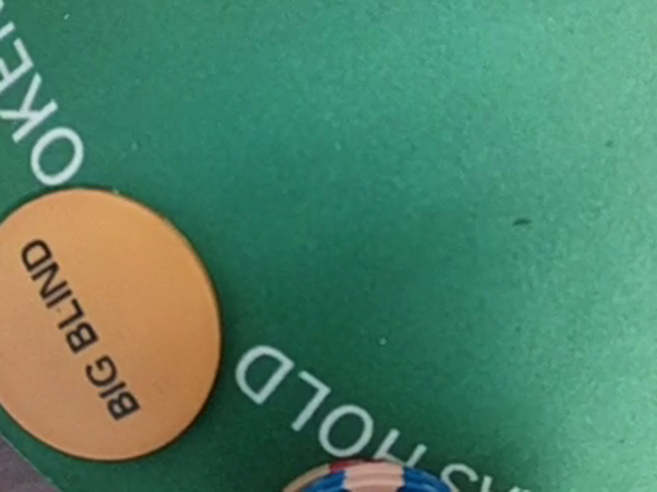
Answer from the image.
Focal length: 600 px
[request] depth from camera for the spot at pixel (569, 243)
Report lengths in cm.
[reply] 10.1cm.
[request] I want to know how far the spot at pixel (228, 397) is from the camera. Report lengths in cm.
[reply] The spot at pixel (228, 397) sits about 10.5cm away.
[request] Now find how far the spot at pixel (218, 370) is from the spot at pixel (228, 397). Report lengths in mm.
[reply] About 6mm.
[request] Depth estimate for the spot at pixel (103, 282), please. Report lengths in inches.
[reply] Close to 3.9in.
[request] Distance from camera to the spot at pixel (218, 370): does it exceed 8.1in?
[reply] no
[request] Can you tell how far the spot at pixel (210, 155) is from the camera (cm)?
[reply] 9.9cm or so.
